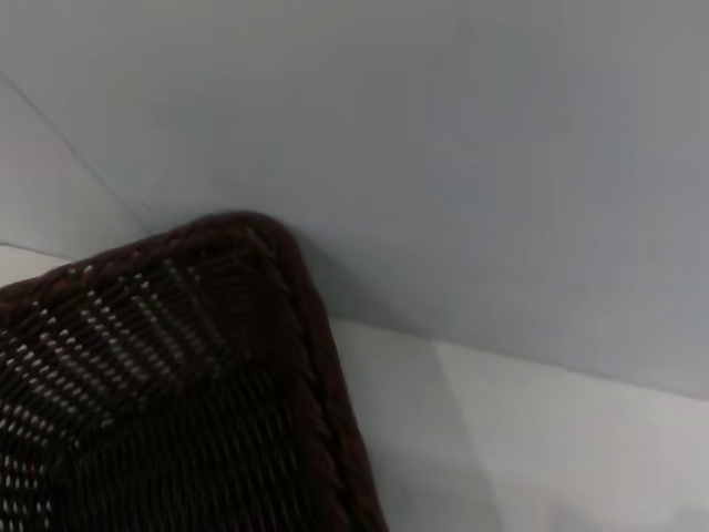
- farthest of the spot at pixel (284, 512) and the spot at pixel (505, 262): The spot at pixel (284, 512).
- the spot at pixel (324, 321) observed depth: 269 mm.
- depth at the spot at pixel (207, 384): 375 mm.
- the spot at pixel (245, 156) range from camera: 266 mm.
- the spot at pixel (302, 326) observed depth: 271 mm.
- line length the spot at pixel (324, 321) to the spot at pixel (487, 228): 75 mm.
